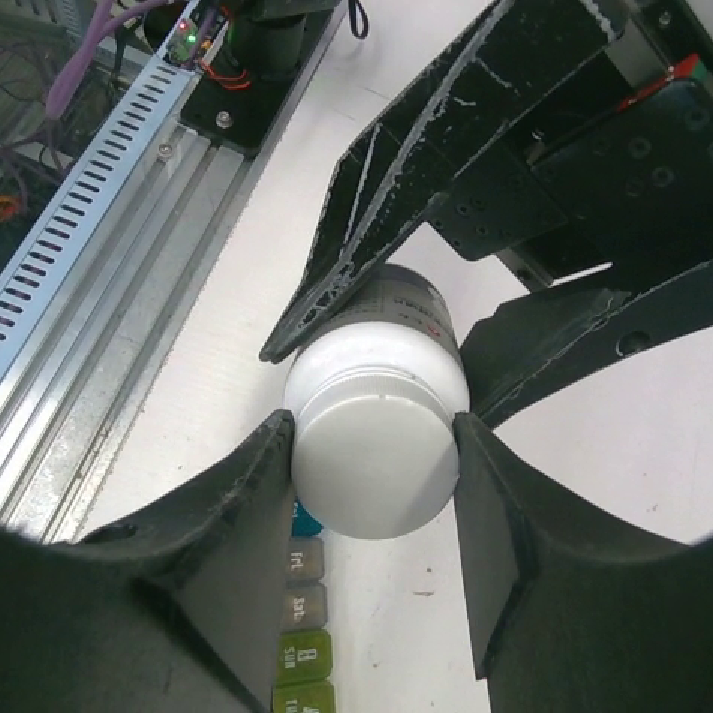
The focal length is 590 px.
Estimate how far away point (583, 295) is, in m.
0.17
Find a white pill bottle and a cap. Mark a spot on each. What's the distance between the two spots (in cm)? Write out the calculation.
White pill bottle: pixel (375, 391), depth ≈ 12.8 cm
Cap: pixel (375, 465), depth ≈ 13.2 cm
Gap across the image ≈ 1.7 cm
Depth gap = 13.2 - 12.8 = 0.4 cm
Straight-line distance = √(gap across the image² + depth gap²) = √(1.7² + 0.4²) = 1.7 cm
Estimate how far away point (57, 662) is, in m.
0.04
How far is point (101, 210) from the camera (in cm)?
44.0
